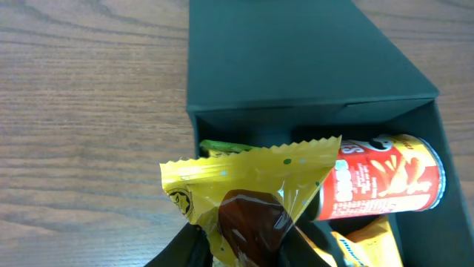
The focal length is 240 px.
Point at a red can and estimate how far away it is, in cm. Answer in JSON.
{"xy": [386, 179], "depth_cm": 17.8}
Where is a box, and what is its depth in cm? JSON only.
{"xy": [301, 76], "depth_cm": 19.7}
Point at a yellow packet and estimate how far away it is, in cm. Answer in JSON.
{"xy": [241, 193], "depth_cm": 7.5}
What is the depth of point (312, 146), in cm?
7.7
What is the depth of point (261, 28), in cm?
24.0
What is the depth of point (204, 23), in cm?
24.5
